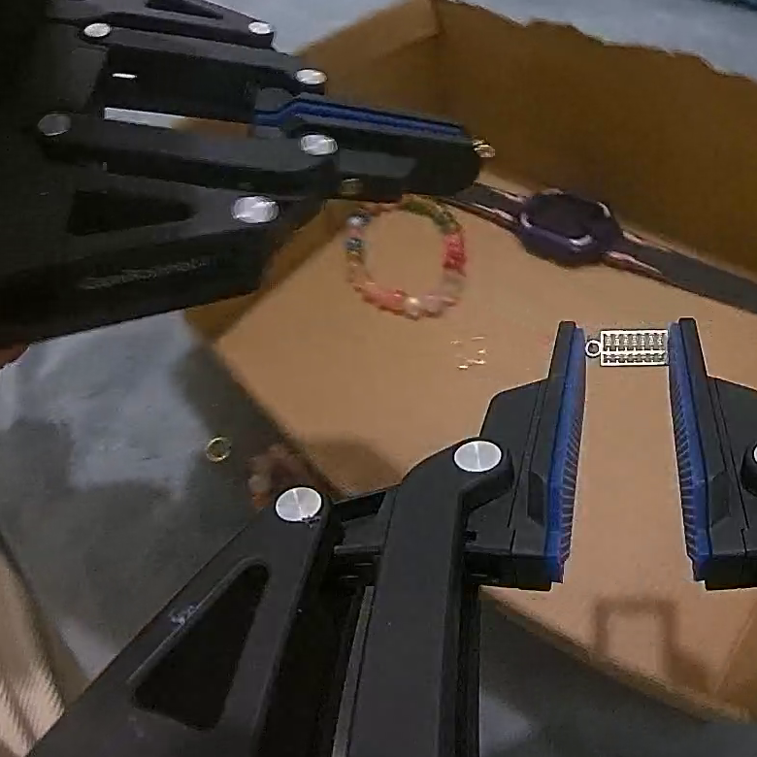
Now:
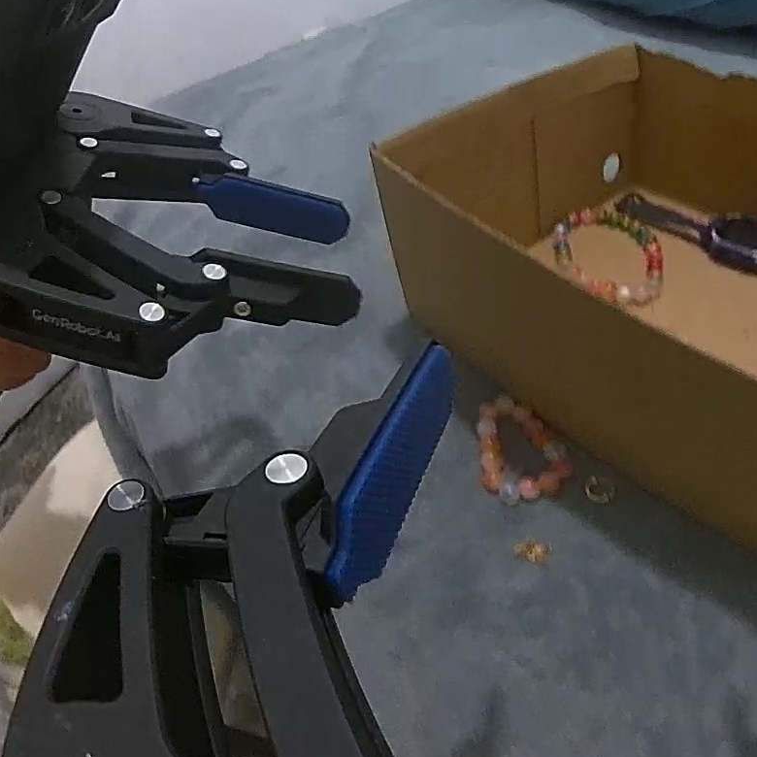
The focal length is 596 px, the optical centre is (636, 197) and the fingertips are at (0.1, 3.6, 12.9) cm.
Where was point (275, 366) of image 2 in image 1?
[80, 412]
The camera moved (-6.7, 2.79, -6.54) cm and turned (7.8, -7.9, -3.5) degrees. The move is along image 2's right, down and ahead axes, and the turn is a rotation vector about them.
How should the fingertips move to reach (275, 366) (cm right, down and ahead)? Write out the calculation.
Same point in image 1: (80, 412)
Lens distortion: too large to triangulate
Estimated depth ≈ 27.6 cm
Right of the camera ≈ -20.0 cm
Down from the camera ≈ 9.4 cm
From the fingertips = (right, down, depth) − fingertips = (-20.0, 9.4, 27.6) − (0.1, 3.6, 12.9) = (-20.1, 5.8, 14.7) cm
Would the fingertips close on that exact spot? no
